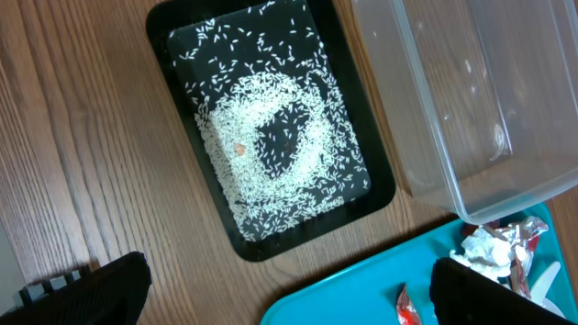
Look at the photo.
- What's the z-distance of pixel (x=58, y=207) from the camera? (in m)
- Pixel (x=58, y=207) sits about 0.303 metres away.
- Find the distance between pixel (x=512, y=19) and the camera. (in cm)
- It's roughly 34.8 centimetres from the lens.
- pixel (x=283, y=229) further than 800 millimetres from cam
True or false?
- false
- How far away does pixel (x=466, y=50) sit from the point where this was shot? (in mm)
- It's 385 millimetres away.
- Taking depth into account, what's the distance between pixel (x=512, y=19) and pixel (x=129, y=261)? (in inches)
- ~17.8 inches
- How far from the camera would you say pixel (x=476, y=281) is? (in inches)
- Its depth is about 2.9 inches.
